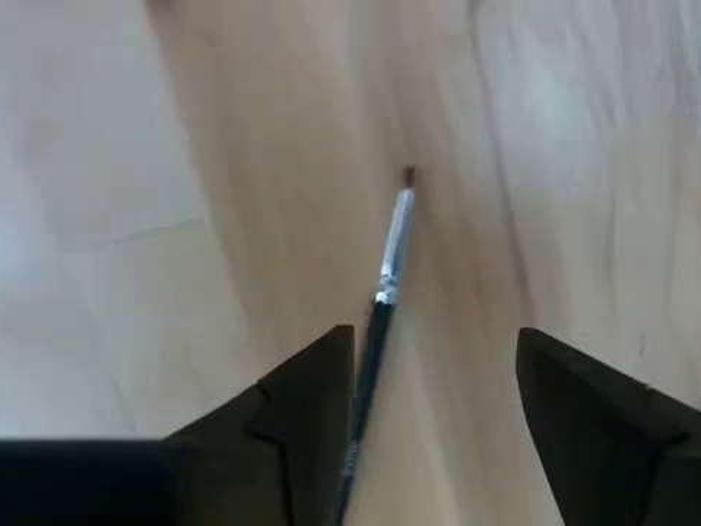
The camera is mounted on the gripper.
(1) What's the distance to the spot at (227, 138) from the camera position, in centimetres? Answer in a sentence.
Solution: Looking through the camera, the spot at (227, 138) is about 12.3 cm away.
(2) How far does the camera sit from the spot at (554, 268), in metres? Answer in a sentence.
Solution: The spot at (554, 268) sits 0.121 m from the camera.
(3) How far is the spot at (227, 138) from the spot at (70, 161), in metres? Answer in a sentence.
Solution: The real-world distance between the spot at (227, 138) and the spot at (70, 161) is approximately 0.042 m.
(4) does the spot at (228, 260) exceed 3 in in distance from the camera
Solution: yes
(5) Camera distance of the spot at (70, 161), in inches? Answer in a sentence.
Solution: Along the camera's viewing axis, the spot at (70, 161) is 5.1 in out.
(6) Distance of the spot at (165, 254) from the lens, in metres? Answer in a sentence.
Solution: From the lens, the spot at (165, 254) is about 0.132 m away.
